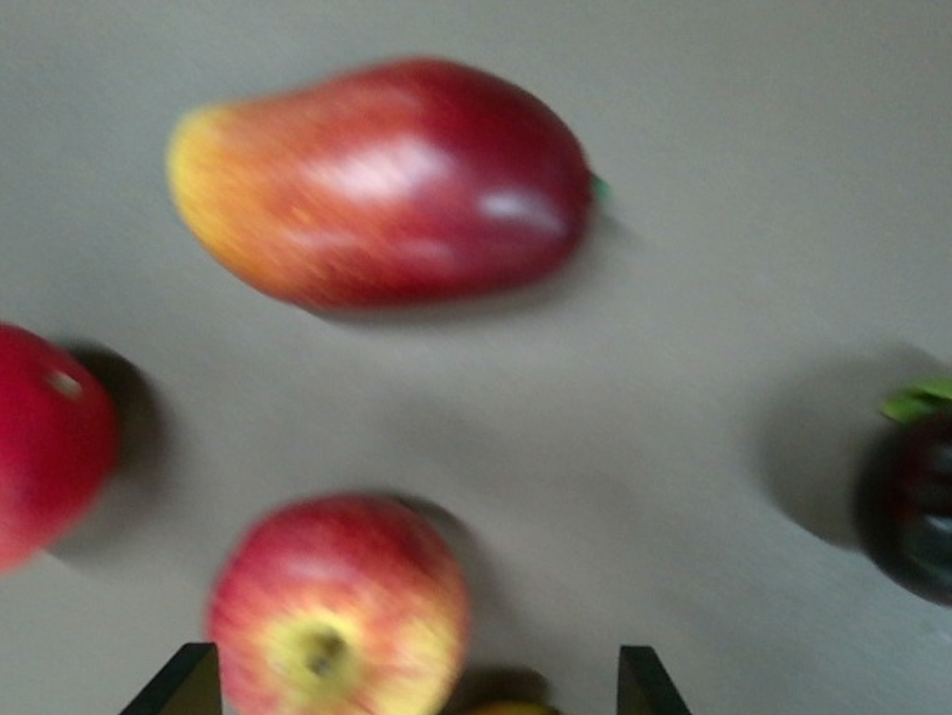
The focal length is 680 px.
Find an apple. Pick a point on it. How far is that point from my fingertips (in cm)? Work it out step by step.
Where the fingertips would meet: at (418, 683), depth ≈ 16.4 cm
Apple: at (338, 610), depth ≈ 17.2 cm
Ahead = object depth - fingertip depth = 17.2 - 16.4 = 0.8 cm
Right of the fingertips ≈ -2.1 cm
Down from the fingertips ≈ -1.5 cm
Total distance = √(ahead² + right² + down²) = √(0.8² + (-2.1)² + (-1.5)²) = 2.7 cm
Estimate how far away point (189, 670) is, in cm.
13.5
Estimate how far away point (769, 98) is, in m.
0.205
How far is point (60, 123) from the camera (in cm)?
23.2
